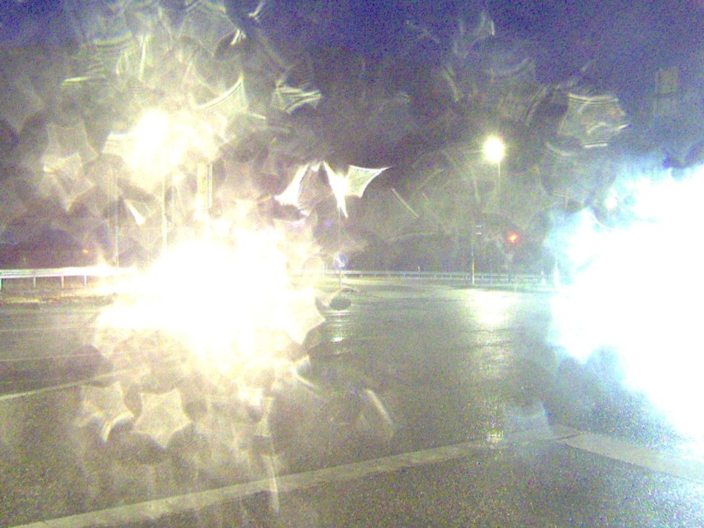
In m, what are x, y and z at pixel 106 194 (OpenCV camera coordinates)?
(-6.57, -1.77, 18.67)

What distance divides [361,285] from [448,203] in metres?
11.9

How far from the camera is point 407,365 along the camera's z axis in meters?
8.85

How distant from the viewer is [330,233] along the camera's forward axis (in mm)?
25600

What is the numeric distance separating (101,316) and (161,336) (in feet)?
9.57

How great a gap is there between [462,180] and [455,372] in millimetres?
28192

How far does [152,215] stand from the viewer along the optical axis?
19.1 m

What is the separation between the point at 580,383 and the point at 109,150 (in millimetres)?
14223

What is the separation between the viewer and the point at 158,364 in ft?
27.1

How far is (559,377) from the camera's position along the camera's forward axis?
27.7ft

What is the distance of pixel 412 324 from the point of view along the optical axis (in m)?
12.9

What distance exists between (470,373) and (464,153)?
2847 centimetres

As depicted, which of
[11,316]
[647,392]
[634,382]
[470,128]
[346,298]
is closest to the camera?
[647,392]

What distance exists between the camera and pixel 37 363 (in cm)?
796

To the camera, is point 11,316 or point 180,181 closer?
point 11,316

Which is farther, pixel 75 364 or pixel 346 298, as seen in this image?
pixel 346 298

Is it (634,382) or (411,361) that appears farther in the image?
(411,361)

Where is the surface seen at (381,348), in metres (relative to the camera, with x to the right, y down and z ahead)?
(0.37, 1.10, 10.07)

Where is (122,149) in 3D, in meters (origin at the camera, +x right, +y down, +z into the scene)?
(-6.13, -2.95, 18.59)

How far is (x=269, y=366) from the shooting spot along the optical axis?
8485mm

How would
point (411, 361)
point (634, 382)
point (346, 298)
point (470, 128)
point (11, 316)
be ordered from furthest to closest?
point (470, 128)
point (346, 298)
point (11, 316)
point (411, 361)
point (634, 382)

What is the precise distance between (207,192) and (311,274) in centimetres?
764

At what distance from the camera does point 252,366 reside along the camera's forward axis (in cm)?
837
